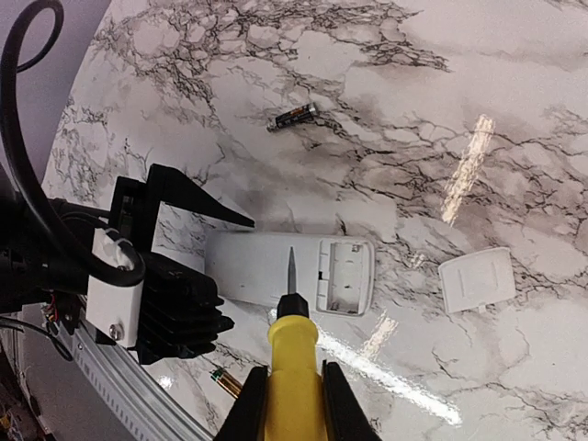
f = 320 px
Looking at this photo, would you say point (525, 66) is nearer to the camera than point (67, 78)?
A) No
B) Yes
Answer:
B
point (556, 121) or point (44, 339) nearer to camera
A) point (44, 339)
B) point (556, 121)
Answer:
B
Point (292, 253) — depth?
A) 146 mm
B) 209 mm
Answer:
B
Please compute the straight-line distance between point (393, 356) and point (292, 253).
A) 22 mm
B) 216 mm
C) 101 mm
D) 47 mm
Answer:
C
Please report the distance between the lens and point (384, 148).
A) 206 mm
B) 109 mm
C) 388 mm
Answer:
A
